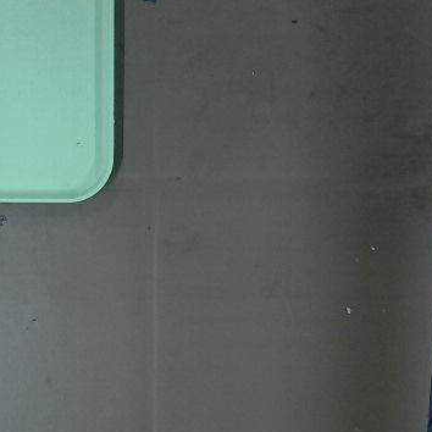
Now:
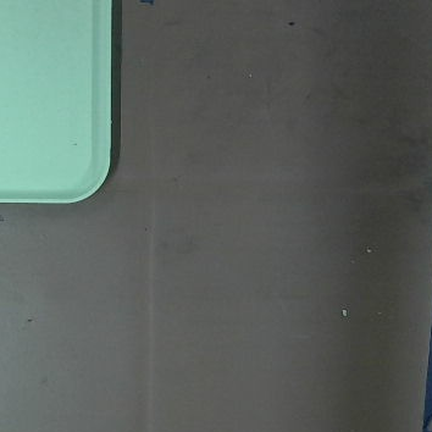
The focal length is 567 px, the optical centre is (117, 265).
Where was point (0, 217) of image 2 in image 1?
[4, 217]
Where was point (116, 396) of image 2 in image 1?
[120, 395]
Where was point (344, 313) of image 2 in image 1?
[348, 311]
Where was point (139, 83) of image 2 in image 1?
[142, 82]
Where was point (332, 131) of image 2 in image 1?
[336, 129]
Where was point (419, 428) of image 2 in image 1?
[423, 426]
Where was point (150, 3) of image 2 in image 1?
[153, 1]
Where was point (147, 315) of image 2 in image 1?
[150, 314]
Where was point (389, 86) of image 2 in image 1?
[393, 83]
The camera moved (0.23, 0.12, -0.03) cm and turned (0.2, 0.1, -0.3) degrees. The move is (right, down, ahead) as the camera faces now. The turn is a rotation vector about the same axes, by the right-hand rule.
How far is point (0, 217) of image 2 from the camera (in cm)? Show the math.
Same point in image 1: (4, 217)
Lens distortion: small
Corrected for the turn = (4, 217) rotated by (-0.2, -0.1, 0.3) degrees = (3, 218)
Shift in x = 3 - 0 = 3 px, too small to triangulate
Estimated depth ≈ 43.9 cm
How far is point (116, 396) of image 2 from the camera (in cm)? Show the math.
Same point in image 1: (120, 395)
Lens distortion: small
Corrected for the turn = (120, 395) rotated by (-0.2, -0.1, 0.3) degrees = (118, 397)
Shift in x = 118 - 116 = 2 px, too small to triangulate
Estimated depth ≈ 46.1 cm
